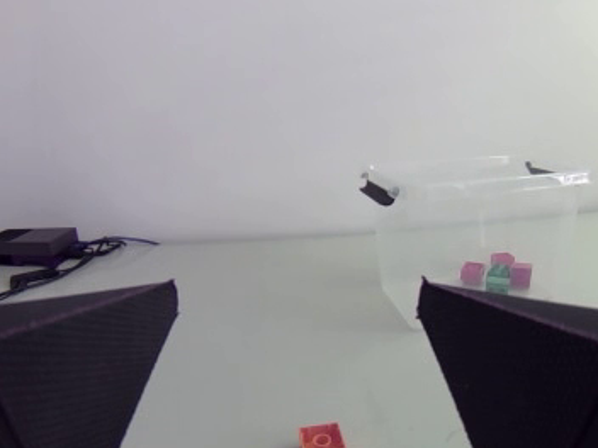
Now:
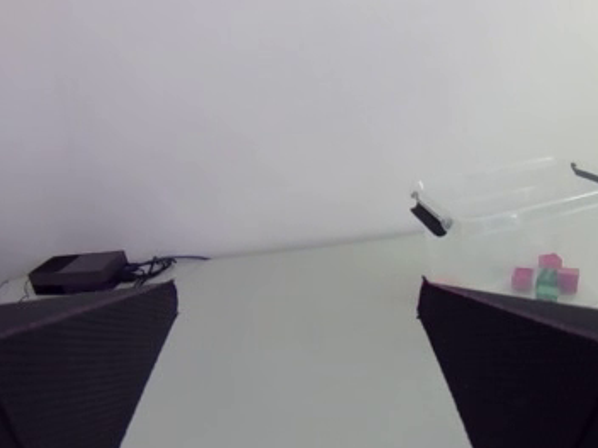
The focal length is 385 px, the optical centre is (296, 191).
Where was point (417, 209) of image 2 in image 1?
[366, 187]
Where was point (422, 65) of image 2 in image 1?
[385, 67]
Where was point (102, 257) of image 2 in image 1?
[53, 231]
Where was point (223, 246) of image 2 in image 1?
[173, 232]
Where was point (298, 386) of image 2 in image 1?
[232, 355]
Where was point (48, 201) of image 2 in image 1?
[7, 171]
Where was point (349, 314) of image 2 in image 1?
[291, 296]
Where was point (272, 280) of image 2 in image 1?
[218, 264]
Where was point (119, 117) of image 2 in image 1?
[86, 93]
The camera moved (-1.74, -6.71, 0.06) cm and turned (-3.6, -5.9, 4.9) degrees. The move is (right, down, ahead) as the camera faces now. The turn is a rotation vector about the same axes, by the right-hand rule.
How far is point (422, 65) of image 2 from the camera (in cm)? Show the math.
Match in image 1: (385, 67)
Lens distortion: too large to triangulate
Depth: about 70.9 cm
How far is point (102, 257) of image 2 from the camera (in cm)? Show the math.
Match in image 1: (53, 231)
Lens distortion: too large to triangulate
Depth: about 79.7 cm
